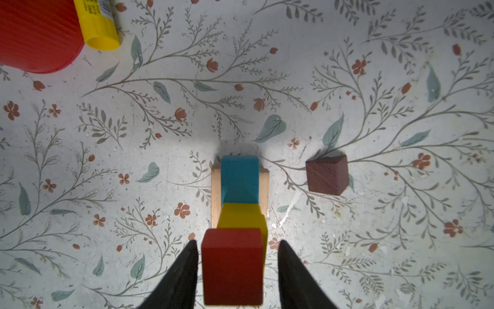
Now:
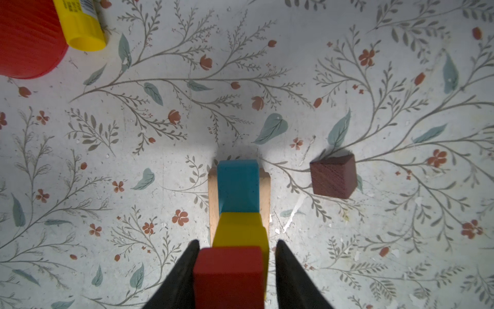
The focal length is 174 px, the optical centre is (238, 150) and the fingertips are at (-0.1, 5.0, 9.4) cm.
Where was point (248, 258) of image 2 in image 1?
[249, 237]
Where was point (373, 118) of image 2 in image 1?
[364, 122]
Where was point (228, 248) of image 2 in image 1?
[232, 228]
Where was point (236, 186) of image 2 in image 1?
[237, 178]
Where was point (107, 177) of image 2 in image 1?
[113, 169]
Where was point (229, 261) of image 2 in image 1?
[233, 239]
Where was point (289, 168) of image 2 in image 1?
[287, 166]
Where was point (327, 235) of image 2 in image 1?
[321, 231]
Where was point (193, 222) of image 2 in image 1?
[194, 215]
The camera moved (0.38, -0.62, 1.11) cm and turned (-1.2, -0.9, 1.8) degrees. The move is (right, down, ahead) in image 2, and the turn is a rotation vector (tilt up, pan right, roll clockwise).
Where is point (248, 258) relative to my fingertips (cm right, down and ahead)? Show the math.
Match in image 1: (249, 237)
Lens distortion: small
Corrected for the turn = (249, 237) rotated by (1.2, 0.9, -1.8) degrees = (254, 232)
Disparity in y = 232 - 258 = -26 px
Pixels from centre = 232 - 150 = 82 px
Depth = (focal length * move down - pixels from centre * move ahead) / disparity = (174 * (-0.62) - 82 * 1.11) / (-26) = (-107.88 - 91.02) / (-26) = -198.9 / (-26) = 7.7 cm
Right of the camera ~ 0.5 cm
Down from the camera ~ 4.4 cm
From the fingertips = (right, down, depth) - fingertips = (0.5, 4.4, 7.7) - (-0.1, 5.0, 9.4) = (0.6, -0.6, -1.7) cm
Would the fingertips close on that exact spot? maybe
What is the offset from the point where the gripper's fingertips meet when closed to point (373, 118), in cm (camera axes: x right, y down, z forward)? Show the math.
Match in image 1: (364, 122)
Lens distortion: small
Corrected for the turn = (364, 122) rotated by (1.2, 0.9, -1.8) degrees = (368, 114)
Disparity in x = 368 - 373 = -5 px, too small to triangulate
Estimated depth ~ 15.2 cm
Right of the camera = (x - centre x) * depth / focal length = (373 - 238) * 15.2 / 174 = 11.8 cm
Down from the camera = (y - centre y) * depth / focal length = (118 - 150) * 15.2 / 174 = -2.8 cm
From the fingertips = (right, down, depth) - fingertips = (11.8, -2.8, 15.2) - (-0.1, 5.0, 9.4) = (11.9, -7.8, 5.8) cm
Would the fingertips close on that exact spot? no
